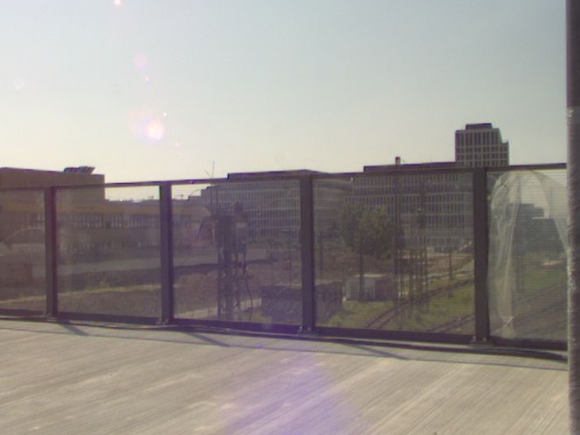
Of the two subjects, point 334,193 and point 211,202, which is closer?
point 334,193

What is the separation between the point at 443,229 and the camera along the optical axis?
30.6 ft

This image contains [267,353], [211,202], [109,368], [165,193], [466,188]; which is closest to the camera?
[109,368]

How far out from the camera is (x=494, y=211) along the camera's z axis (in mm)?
9062

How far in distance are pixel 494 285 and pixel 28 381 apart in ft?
15.8

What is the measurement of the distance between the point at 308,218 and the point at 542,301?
8.85ft

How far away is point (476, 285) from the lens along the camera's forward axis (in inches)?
356

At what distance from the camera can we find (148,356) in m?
8.61

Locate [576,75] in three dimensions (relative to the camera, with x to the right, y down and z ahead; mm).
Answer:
(1401, -670, 4347)

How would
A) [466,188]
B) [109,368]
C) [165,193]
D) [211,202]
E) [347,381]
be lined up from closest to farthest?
[347,381] → [109,368] → [466,188] → [165,193] → [211,202]

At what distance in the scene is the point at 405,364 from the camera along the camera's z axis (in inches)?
319

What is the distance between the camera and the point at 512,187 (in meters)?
8.99

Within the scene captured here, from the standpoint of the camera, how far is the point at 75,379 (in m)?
7.41

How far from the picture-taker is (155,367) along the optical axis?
7.96 metres

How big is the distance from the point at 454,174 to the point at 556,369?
7.75 feet

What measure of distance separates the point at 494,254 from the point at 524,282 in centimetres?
40

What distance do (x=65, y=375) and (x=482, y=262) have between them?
14.5 feet

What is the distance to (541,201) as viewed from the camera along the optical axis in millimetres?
8874

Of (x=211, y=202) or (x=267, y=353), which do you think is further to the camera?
(x=211, y=202)

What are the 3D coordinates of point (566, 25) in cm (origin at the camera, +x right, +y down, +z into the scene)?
(128, -86, 413)

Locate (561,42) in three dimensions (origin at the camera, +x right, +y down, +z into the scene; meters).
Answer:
(1.31, -0.82, 4.30)

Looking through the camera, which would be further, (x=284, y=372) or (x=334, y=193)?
(x=334, y=193)

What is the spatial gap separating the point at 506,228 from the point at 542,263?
1.60 feet
